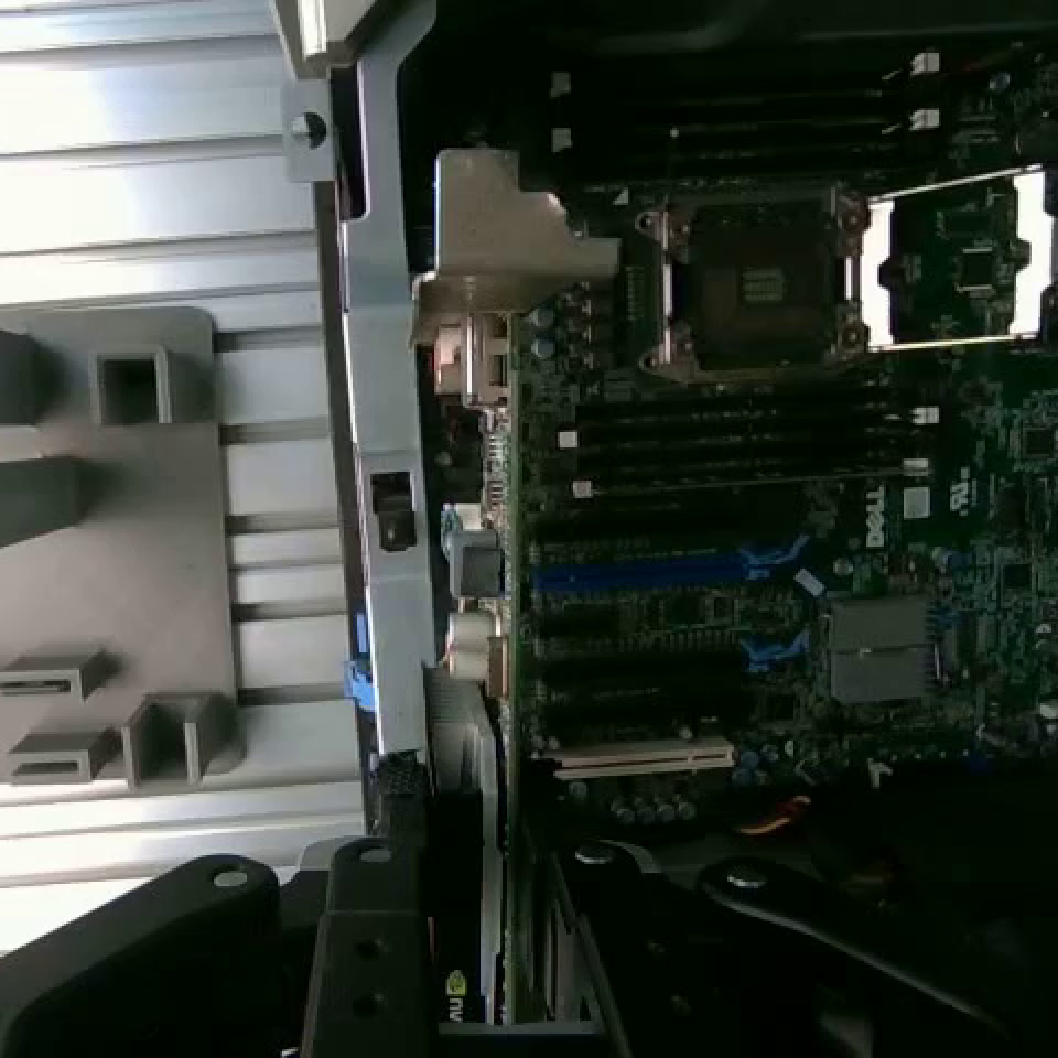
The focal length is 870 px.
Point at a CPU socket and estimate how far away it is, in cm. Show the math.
Position in the image: (754, 263)
Endpoints: (752, 193), (755, 380)
Size in the image = √((755 − 752)² + (380 − 193)²) = 187 px
Physical size ≈ 7.5 cm
Distance = focal length × physical size / size in the image = 870 × 7.5 / 187 = 34.9 cm
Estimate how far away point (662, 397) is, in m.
0.360
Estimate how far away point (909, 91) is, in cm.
33.6
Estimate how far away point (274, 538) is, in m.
0.384
